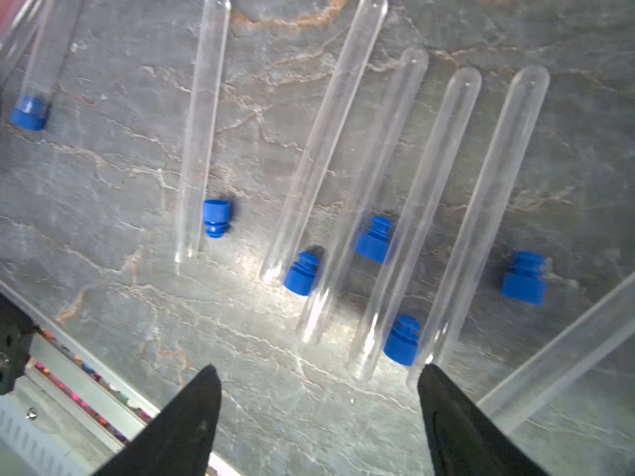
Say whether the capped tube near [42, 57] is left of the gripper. yes
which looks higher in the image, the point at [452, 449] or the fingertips the fingertips
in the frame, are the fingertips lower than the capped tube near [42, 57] yes
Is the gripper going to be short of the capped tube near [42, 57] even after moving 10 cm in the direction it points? yes
